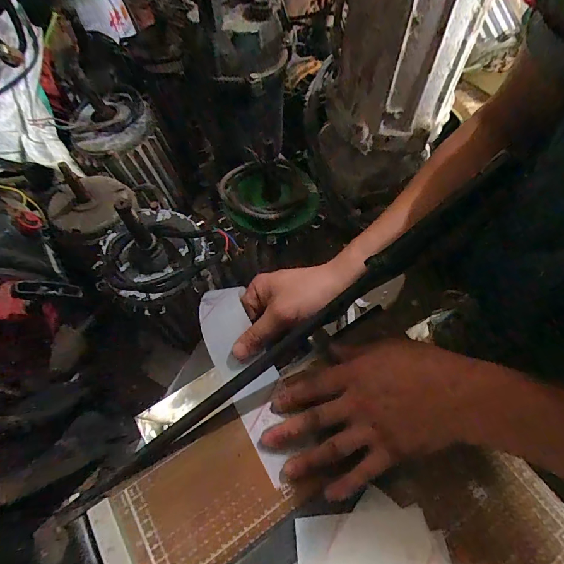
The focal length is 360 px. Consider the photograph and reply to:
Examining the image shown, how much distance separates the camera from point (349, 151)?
523 mm

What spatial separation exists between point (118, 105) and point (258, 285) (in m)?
0.43

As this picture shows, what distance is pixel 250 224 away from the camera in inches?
17.83

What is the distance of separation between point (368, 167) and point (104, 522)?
0.52 meters

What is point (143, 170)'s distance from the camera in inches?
23.14

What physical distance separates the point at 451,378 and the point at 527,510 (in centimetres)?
13.9

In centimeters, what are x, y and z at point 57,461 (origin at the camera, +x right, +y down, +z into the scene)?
(-28.3, 22.6, 44.7)

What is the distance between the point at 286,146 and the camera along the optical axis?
648mm

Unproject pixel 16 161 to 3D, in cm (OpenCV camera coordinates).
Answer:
(-38.3, -17.3, 51.3)

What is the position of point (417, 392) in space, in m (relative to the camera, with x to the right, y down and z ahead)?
(0.102, 0.083, 0.267)

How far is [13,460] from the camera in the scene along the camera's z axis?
424 mm

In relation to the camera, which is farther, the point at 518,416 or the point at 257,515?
the point at 257,515

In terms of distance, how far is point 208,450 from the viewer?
1.044ft

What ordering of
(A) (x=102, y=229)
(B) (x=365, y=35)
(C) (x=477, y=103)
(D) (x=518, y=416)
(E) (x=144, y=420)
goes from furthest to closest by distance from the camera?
(C) (x=477, y=103) → (A) (x=102, y=229) → (B) (x=365, y=35) → (E) (x=144, y=420) → (D) (x=518, y=416)

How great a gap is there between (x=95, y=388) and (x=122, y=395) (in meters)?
0.04

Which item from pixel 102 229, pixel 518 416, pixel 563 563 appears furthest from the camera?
pixel 102 229

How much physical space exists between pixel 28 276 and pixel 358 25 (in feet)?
1.65

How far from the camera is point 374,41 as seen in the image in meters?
0.42

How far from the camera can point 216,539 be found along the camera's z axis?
283 mm

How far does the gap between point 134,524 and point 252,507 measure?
0.10m

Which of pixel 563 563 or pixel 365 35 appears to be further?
pixel 365 35

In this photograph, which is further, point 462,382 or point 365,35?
point 365,35

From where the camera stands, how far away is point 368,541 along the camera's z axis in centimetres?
27.4
